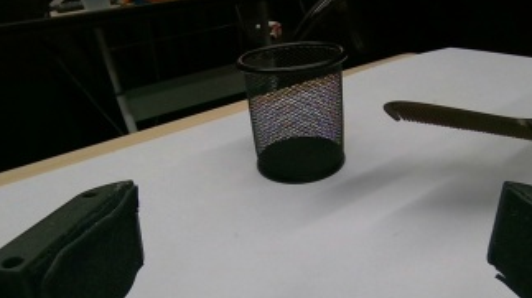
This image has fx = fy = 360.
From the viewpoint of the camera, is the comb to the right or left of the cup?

right

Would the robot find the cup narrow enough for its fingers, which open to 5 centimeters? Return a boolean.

false

